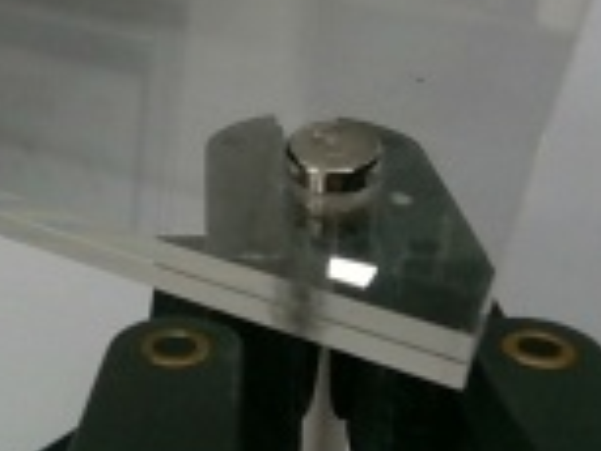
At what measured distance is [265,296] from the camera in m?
0.077

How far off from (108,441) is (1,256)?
0.106 metres

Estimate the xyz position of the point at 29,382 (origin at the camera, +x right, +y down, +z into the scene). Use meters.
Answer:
(-0.045, 0.026, 0.142)

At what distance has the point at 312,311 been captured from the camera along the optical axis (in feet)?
0.246

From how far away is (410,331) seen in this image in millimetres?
72

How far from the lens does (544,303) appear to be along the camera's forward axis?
5.60 inches

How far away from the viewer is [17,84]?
0.313 feet

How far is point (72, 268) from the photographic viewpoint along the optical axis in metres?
0.154

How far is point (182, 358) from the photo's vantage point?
0.071 meters

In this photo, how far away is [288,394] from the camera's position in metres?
0.081

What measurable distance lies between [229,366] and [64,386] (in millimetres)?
80

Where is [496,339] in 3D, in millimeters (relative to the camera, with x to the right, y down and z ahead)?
(17, 10, 76)

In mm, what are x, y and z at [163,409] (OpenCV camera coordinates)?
(-10, 14, 64)

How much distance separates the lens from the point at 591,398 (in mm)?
68
